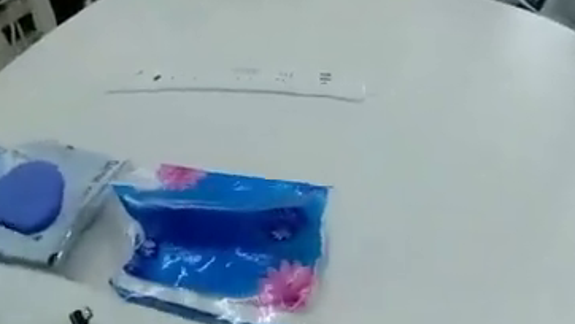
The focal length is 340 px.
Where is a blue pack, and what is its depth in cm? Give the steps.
Position in the image: (227, 246)
Endpoints: (132, 240), (319, 264)
Size in pixels = sqrt((319 - 132)^2 + (264 - 240)^2) = 189 px
Physical size: about 11.5 cm
Distance = focal length * physical size / size in pixels = 340 * 11.5 / 189 = 20.7 cm
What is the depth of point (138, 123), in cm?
32.3
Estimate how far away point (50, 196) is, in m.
0.256
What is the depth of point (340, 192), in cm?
22.8
